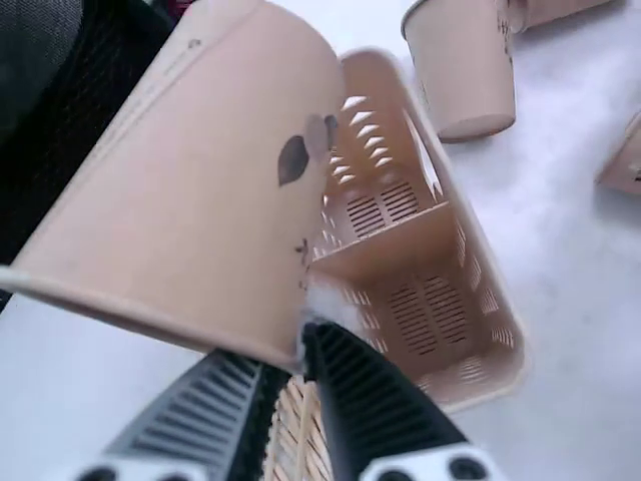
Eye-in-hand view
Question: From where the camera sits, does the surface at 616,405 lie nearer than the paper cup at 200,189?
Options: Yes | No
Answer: No

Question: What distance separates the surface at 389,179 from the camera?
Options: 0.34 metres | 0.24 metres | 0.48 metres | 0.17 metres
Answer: 0.34 metres

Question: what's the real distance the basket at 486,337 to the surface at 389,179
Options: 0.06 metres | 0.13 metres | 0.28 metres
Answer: 0.13 metres

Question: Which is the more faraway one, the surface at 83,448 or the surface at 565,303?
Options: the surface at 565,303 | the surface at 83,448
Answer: the surface at 83,448

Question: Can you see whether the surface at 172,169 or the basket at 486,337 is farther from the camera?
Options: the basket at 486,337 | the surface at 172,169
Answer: the basket at 486,337

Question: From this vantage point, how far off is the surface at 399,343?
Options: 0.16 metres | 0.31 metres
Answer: 0.31 metres

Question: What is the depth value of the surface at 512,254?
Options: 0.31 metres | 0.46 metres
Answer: 0.31 metres

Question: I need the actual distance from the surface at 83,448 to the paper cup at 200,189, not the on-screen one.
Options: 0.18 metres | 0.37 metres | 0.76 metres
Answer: 0.37 metres

